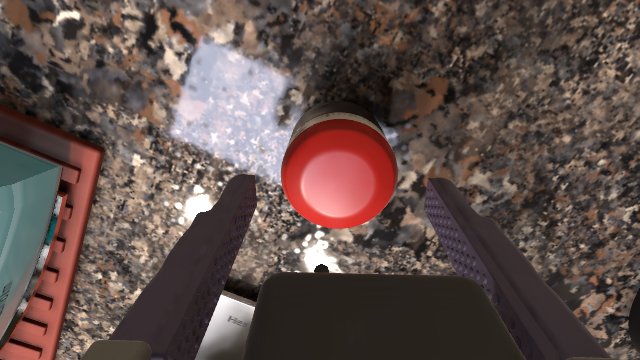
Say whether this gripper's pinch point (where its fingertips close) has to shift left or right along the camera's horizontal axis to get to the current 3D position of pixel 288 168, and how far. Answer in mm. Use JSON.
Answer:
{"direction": "left", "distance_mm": 26}

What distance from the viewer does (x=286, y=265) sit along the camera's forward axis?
273 millimetres

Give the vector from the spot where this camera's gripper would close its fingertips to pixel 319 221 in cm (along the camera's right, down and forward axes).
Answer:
(-1.0, 1.7, 1.9)

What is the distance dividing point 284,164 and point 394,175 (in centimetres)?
5.6

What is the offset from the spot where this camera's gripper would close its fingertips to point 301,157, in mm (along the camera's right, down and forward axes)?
(-19, -17, 4)

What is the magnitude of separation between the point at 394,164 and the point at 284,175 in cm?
5.6

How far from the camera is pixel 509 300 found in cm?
9.0

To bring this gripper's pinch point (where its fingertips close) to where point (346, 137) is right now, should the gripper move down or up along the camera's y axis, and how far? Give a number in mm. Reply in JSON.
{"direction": "up", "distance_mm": 26}

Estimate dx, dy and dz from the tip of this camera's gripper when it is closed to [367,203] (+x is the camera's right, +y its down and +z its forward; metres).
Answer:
(0.015, 0.006, 0.011)

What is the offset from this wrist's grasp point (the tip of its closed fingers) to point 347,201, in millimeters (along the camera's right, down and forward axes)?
(4, 5, 11)

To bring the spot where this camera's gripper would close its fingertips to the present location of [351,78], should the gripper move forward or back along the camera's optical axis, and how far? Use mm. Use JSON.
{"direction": "forward", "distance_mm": 46}

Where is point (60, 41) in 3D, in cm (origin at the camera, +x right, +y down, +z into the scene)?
(-15.6, -8.3, 21.0)

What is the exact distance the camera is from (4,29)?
0.683 feet

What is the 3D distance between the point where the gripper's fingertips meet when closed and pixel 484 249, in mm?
73

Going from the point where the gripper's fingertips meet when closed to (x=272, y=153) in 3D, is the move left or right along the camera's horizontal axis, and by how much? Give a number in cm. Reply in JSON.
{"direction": "left", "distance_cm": 4.2}

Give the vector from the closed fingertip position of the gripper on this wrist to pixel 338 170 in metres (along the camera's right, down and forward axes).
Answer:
(-0.001, -0.010, 0.004)

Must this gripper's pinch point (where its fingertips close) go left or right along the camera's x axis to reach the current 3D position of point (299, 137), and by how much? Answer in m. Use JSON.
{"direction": "left", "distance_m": 0.020}

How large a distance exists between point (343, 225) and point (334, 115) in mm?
59

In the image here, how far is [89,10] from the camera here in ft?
0.665

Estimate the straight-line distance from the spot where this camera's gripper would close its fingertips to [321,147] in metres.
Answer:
0.023
